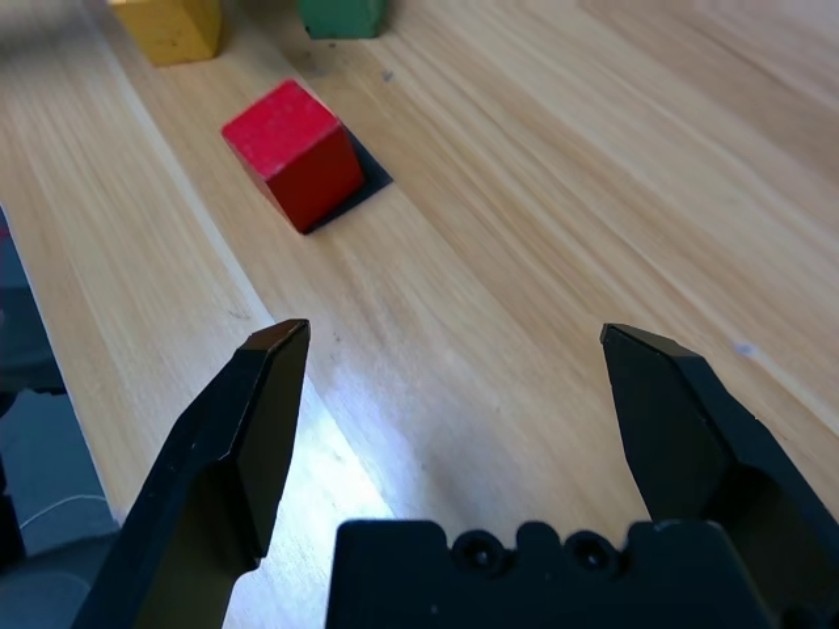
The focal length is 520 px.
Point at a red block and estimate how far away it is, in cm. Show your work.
Location: (291, 152)
Edges: (258, 100), (338, 206)
Apparent size = sqrt((338 - 258)^2 + (206 - 100)^2) = 133 px
True size: about 5.6 cm
Depth = focal length * true size / apparent size = 520 * 5.6 / 133 = 21.9 cm
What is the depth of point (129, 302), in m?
0.242
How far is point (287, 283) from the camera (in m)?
0.233
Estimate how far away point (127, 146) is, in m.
0.286
